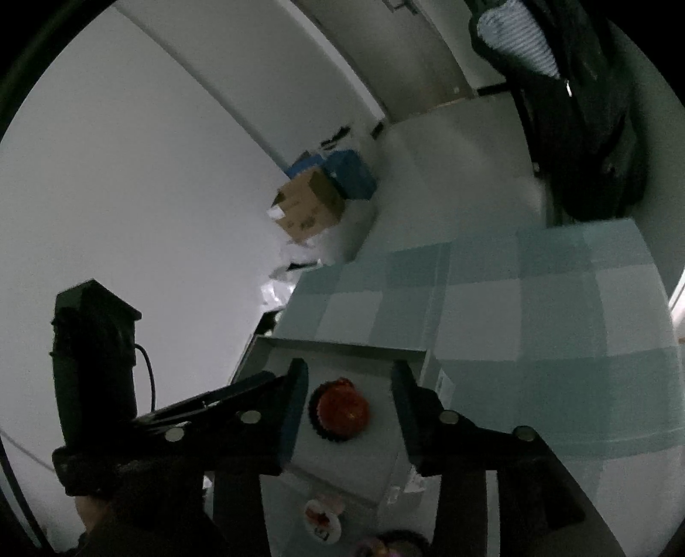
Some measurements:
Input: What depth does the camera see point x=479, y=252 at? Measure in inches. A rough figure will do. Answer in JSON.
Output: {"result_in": 9}
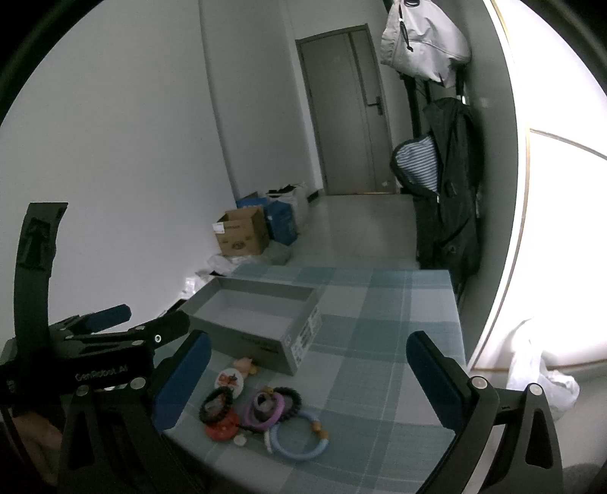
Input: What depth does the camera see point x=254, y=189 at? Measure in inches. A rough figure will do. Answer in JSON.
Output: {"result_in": 65}
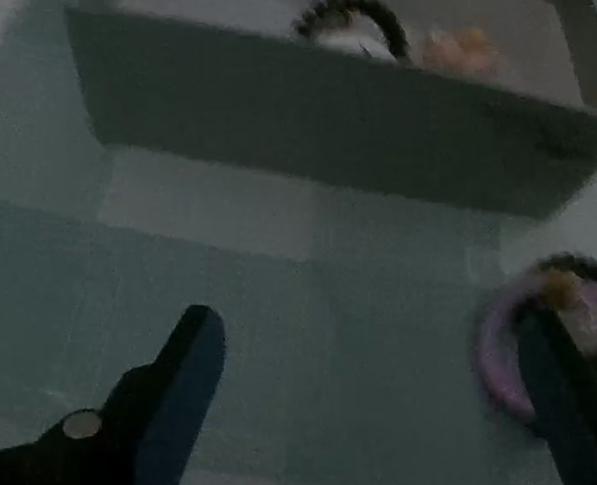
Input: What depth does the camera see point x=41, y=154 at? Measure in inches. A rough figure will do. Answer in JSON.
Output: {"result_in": 7}
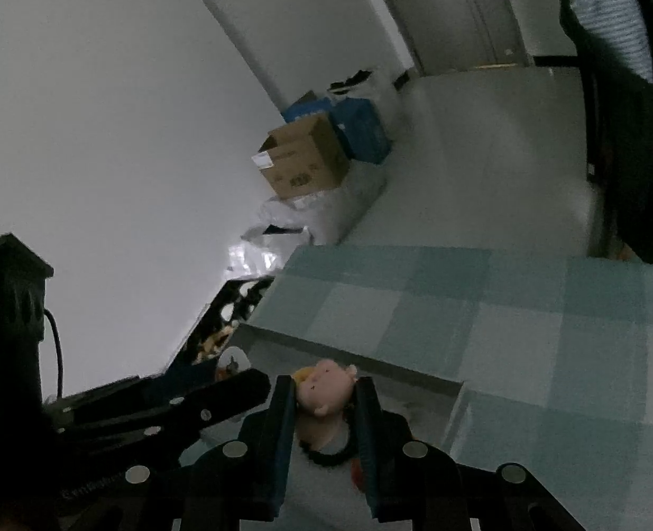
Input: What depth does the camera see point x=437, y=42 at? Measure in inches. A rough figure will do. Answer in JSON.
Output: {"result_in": 71}
